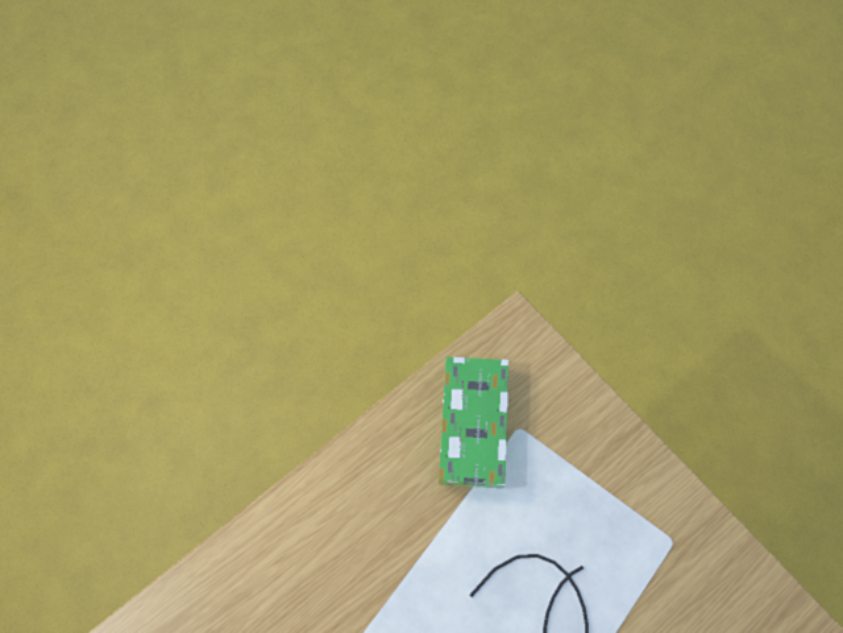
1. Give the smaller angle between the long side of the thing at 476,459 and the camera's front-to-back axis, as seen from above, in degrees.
8
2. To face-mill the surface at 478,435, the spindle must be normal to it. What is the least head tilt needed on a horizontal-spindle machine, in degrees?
90
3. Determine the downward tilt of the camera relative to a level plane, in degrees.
68
